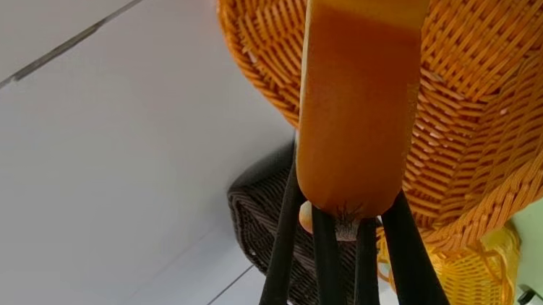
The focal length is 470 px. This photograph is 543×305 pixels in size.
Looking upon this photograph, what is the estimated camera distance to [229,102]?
0.41 m

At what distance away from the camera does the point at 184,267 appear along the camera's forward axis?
25.91 inches

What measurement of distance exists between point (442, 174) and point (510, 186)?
74 mm

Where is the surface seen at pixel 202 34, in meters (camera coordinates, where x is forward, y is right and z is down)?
(0.328, -0.046, -0.080)

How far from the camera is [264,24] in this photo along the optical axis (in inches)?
11.75

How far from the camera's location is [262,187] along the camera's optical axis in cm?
53.7

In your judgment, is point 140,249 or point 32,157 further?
point 140,249

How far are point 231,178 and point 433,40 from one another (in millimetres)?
323

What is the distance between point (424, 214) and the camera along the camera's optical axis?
0.26 metres

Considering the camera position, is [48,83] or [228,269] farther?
[228,269]

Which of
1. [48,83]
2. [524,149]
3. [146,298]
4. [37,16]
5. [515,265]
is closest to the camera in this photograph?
[524,149]

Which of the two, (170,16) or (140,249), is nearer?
(170,16)

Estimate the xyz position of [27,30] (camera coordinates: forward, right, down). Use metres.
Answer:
(0.238, -0.118, -0.059)

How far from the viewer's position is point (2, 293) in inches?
14.77

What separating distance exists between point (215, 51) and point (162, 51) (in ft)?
0.17

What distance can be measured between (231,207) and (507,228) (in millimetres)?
343

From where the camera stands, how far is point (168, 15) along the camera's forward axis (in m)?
0.29

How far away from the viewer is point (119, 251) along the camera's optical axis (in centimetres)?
46.5

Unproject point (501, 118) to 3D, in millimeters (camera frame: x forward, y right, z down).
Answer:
(233, 117, -17)

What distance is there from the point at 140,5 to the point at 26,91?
78 mm

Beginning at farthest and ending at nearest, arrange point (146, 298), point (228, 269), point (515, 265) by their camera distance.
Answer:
1. point (228, 269)
2. point (146, 298)
3. point (515, 265)

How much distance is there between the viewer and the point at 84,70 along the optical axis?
276mm

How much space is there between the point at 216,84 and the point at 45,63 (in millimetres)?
147
